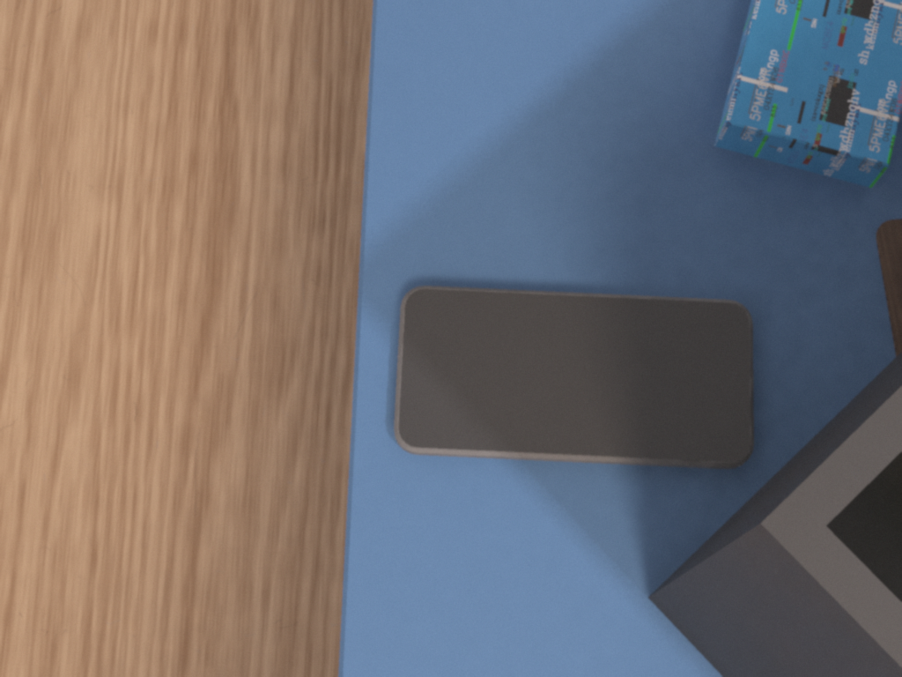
dist the phone located at (x=575, y=377) to pixel (x=644, y=18):
0.179 meters
the phone located at (x=575, y=377) depth:
0.644 meters
distance pixel (x=745, y=314) to pixel (x=17, y=525):
0.810 meters
more distant: pixel (x=851, y=147) or pixel (x=888, y=457):
pixel (x=851, y=147)
camera depth of pixel (x=497, y=427):
0.637 meters
distance pixel (x=350, y=334) to pixel (x=851, y=147):
0.720 meters
